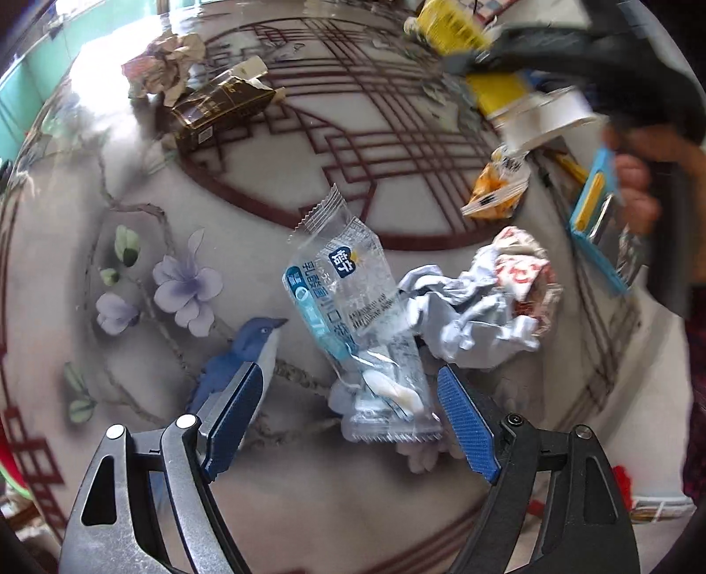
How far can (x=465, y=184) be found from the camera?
211mm

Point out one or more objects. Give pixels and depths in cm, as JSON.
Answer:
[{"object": "glossy tabletop", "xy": [133, 336], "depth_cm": 11.8}, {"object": "small orange snack packet", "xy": [497, 190], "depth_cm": 19.1}]

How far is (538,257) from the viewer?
127 mm

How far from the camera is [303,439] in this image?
129 millimetres

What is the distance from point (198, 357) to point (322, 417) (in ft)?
0.245

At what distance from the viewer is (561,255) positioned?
0.231 metres

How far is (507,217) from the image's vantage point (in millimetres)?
205

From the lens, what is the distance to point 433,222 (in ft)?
0.616

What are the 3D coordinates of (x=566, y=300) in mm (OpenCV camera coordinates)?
(228, 10, 215)

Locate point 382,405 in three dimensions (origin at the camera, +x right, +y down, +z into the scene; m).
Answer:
(0.016, 0.054, 0.119)

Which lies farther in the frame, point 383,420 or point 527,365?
point 527,365

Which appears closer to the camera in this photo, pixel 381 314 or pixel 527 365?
pixel 381 314

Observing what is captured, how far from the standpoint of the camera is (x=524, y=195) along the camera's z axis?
0.237m

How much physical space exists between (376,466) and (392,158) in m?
0.218

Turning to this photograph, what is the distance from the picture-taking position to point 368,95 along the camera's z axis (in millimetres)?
216

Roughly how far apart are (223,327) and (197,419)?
7.2 centimetres

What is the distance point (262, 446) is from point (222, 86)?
239mm
